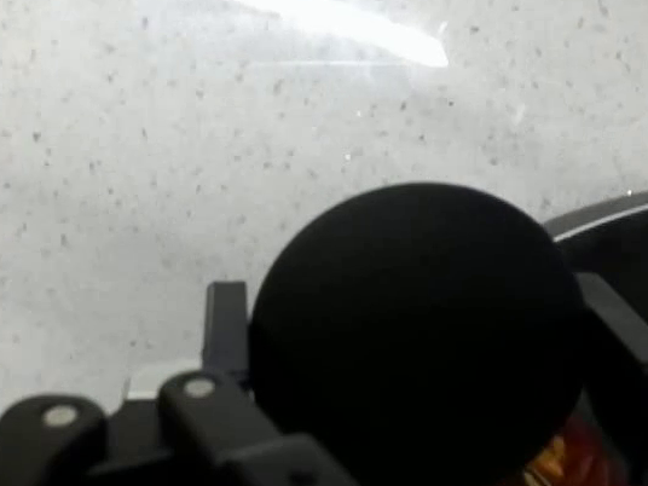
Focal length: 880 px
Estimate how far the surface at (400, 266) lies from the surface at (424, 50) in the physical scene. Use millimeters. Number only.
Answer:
147
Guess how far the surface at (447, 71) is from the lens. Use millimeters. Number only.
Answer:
284
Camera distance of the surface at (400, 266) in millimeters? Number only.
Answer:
151
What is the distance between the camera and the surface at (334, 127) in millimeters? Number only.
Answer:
289
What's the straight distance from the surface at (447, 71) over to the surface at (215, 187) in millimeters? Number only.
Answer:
84
